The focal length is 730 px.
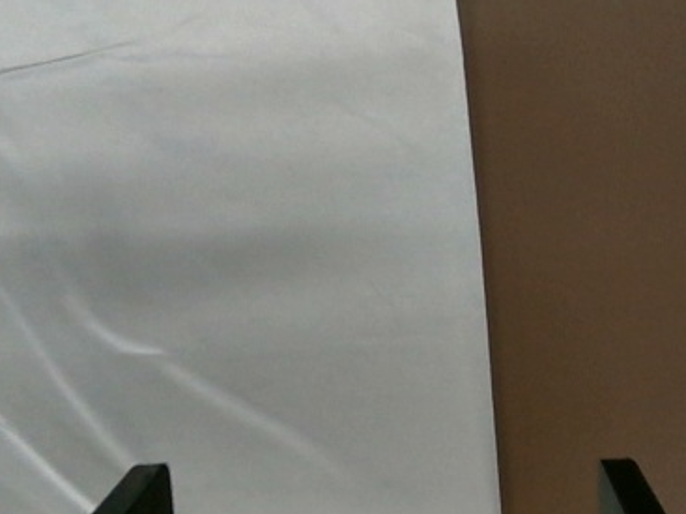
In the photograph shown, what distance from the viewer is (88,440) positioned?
54.2 cm

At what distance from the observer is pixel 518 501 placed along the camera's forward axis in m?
0.504

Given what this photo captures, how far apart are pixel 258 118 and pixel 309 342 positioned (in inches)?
5.88

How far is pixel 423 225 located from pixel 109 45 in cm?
21.6

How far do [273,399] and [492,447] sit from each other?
15.1 cm

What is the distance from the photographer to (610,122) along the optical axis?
15.96 inches

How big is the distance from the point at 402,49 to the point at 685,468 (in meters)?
0.334

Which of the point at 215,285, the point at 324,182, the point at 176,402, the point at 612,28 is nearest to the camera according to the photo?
the point at 612,28

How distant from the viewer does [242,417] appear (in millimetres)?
514

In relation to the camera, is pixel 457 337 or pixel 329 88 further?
pixel 457 337

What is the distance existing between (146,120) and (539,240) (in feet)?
0.825

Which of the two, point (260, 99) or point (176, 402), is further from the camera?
point (176, 402)

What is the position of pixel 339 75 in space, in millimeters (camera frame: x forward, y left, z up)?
(424, 2, 107)

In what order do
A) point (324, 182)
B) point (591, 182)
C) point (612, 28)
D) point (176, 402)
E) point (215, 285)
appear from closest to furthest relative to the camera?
point (612, 28)
point (591, 182)
point (324, 182)
point (215, 285)
point (176, 402)

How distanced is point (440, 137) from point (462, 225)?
56 mm

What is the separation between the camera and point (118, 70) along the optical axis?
0.447 metres

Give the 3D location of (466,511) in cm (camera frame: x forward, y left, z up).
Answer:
(50.8, -8.7, -17.7)

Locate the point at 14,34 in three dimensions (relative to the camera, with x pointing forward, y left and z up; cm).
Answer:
(45.1, 19.6, 13.4)

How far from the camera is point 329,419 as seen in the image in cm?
50.3

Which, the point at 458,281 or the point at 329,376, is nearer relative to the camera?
the point at 458,281

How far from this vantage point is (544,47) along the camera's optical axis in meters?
0.398

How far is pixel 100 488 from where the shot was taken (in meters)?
0.555

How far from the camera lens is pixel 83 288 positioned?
1.648 feet
